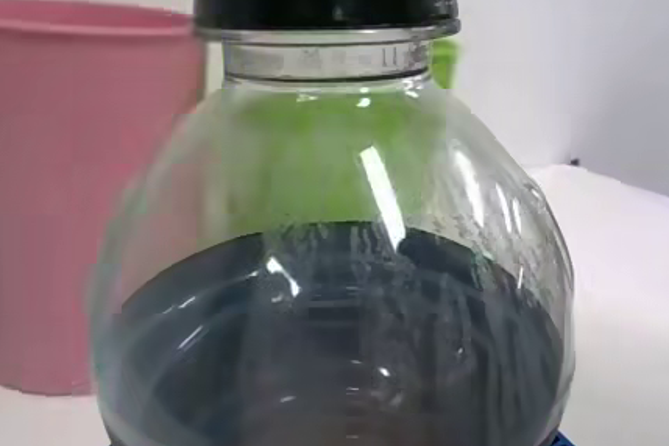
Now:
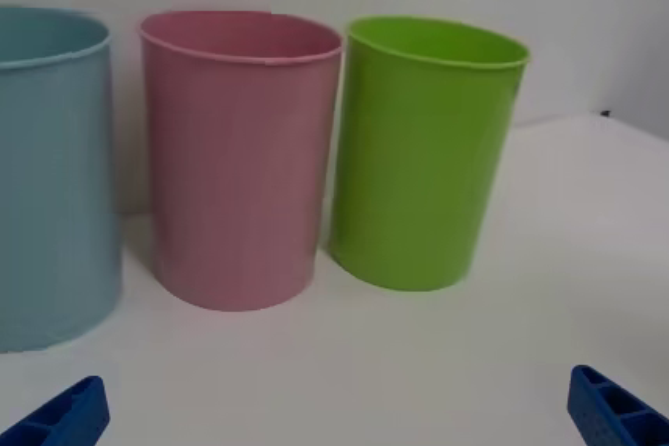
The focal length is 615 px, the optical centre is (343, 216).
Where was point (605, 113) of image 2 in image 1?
[575, 162]
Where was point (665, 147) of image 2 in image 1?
[644, 196]
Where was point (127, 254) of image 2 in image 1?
out of view
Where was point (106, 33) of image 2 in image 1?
out of view
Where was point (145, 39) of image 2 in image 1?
out of view
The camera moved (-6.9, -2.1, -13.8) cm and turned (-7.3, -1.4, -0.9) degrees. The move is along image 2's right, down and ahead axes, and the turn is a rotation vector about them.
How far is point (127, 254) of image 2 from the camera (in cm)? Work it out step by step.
Match in image 1: out of view, so can't triangulate
Depth ≈ 58.1 cm
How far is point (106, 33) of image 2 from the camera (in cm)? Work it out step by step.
Match in image 1: out of view, so can't triangulate
Depth ≈ 43.7 cm
